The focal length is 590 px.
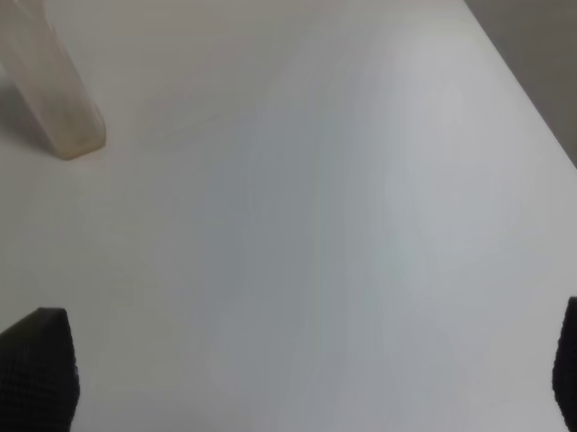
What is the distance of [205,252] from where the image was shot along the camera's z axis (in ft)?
1.358

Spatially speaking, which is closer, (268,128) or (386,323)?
(386,323)

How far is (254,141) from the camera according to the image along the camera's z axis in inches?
18.77

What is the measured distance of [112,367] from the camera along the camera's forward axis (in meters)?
0.367

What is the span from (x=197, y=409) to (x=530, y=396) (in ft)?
0.614

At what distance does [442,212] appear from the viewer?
0.416 metres

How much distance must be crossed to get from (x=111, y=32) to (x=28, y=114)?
124 millimetres

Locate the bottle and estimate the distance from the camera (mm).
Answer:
(47, 80), 435 mm

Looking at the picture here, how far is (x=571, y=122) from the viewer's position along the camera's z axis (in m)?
1.068

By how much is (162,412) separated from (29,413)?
0.853 ft

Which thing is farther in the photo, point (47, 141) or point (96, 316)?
point (47, 141)

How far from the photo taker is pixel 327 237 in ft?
1.351

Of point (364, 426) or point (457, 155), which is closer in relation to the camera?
point (364, 426)

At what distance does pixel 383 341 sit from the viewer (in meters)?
0.360

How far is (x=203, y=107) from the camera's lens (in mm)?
509

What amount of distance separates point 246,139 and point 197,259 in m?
0.118

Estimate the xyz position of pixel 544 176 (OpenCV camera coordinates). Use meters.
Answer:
(0.183, -0.028, 0.427)

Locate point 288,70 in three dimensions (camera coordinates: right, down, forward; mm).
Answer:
(0, -129, 528)
